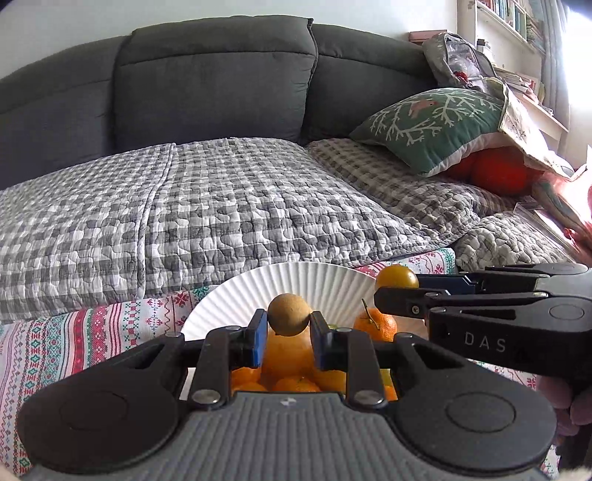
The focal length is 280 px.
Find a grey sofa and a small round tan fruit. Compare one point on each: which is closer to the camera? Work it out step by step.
Grey sofa: pixel (221, 81), depth ≈ 62.8 cm
Small round tan fruit: pixel (289, 314), depth ≈ 14.7 cm
Comparison: 14.7 < 62.8
Closer to the camera: small round tan fruit
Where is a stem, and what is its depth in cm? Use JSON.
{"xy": [376, 324], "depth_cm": 21.2}
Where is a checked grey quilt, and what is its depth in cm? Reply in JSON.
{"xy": [221, 207], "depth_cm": 34.7}
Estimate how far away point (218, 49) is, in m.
0.602
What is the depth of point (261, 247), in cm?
32.0
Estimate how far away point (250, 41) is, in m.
0.610
